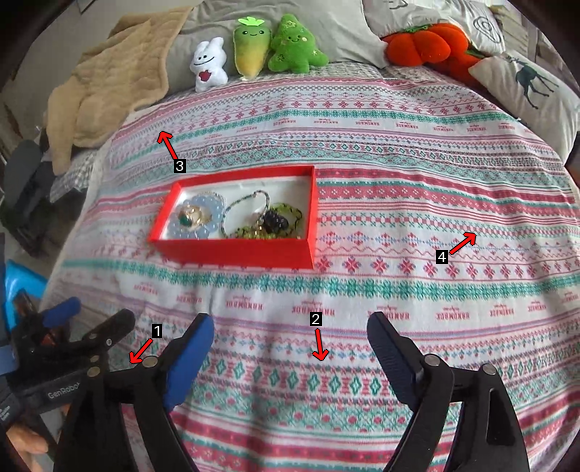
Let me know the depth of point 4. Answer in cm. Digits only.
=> 20.6
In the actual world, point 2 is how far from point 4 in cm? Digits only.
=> 23.1
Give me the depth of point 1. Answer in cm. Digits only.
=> 19.1
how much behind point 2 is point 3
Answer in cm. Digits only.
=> 23.0
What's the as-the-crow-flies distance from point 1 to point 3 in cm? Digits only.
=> 48.9
